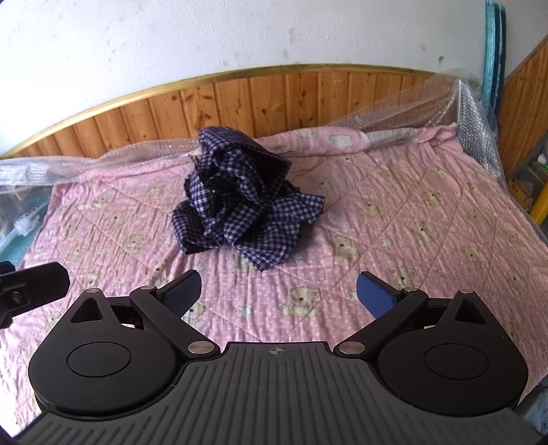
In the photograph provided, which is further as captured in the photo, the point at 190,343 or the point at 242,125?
the point at 242,125

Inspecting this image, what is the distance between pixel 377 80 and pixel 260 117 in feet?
0.993

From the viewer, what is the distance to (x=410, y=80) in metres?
0.496

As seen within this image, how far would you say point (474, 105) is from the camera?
48.8 cm

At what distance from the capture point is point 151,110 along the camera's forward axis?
543 mm

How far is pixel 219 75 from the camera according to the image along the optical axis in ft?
1.653

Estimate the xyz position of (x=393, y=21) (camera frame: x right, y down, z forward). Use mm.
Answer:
(264, -473, 397)

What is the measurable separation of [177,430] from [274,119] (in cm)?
63.1

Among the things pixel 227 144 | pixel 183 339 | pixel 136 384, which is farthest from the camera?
pixel 227 144

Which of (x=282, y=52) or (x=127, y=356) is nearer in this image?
(x=127, y=356)

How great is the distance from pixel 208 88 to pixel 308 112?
24.9 cm

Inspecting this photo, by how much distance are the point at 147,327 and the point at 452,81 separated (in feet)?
2.512

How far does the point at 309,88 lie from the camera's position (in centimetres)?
53.4

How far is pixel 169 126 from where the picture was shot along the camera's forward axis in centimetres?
57.9

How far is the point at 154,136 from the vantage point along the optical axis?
23.35 inches

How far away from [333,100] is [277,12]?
254 mm

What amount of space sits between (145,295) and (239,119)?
1.906 feet

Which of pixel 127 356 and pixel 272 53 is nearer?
pixel 127 356

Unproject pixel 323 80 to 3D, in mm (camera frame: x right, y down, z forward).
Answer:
(103, -341, 518)

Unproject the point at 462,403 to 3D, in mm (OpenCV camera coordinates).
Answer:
(39, 37, 34)

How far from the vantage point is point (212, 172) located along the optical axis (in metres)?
0.377

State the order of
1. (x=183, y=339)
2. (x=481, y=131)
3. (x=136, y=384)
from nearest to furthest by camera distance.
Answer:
1. (x=136, y=384)
2. (x=183, y=339)
3. (x=481, y=131)

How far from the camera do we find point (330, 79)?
0.515 metres
